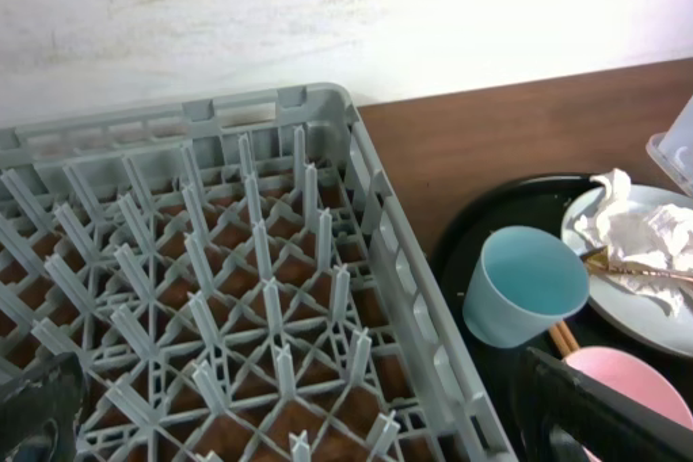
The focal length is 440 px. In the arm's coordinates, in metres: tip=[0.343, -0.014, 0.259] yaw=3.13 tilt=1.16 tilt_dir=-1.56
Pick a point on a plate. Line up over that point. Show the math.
Plate: pixel (688, 335)
Going straight down, the gripper lands: below the image
Offset right in the image ≈ 0.321 m
Offset up in the image ≈ 0.133 m
Image right, in the arm's axes = (cos(yaw), sin(yaw)) = (cos(3.13), sin(3.13)) = (-1.000, 0.012)
Image up, in the arm's axes = (-sin(yaw), cos(yaw)) = (-0.012, -1.000)
Move = offset right * image right + offset up * image up = 0.321 * (-1.000, 0.012) + 0.133 * (-0.012, -1.000) = (-0.323, -0.129) m
Goal = tip + move = (0.343, -0.014) + (-0.323, -0.129) = (0.020, -0.143) m
Length of the move = sqrt((-0.323)^2 + (-0.129)^2) = 0.348 m
Lined up already (within 0.02 m)? 0.348 >= 0.02, so no
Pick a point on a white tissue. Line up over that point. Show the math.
White tissue: pixel (670, 237)
Going straight down, the gripper lands: below the image
Offset right in the image ≈ 0.318 m
Offset up in the image ≈ 0.204 m
Image right, in the arm's axes = (cos(yaw), sin(yaw)) = (cos(3.13), sin(3.13)) = (-1.000, 0.012)
Image up, in the arm's axes = (-sin(yaw), cos(yaw)) = (-0.012, -1.000)
Move = offset right * image right + offset up * image up = 0.318 * (-1.000, 0.012) + 0.204 * (-0.012, -1.000) = (-0.320, -0.200) m
Goal = tip + move = (0.343, -0.014) + (-0.320, -0.200) = (0.023, -0.214) m
Length of the move = sqrt((-0.320)^2 + (-0.200)^2) = 0.377 m
Lined up already (within 0.02 m)? 0.377 >= 0.02, so no
